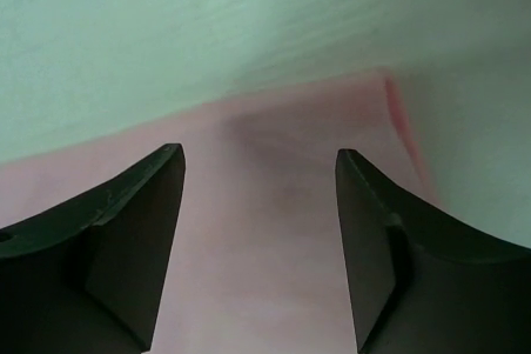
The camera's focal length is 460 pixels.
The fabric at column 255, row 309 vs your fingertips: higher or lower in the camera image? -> lower
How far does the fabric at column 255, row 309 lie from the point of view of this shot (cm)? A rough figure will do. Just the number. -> 22
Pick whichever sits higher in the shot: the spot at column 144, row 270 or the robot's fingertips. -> the robot's fingertips
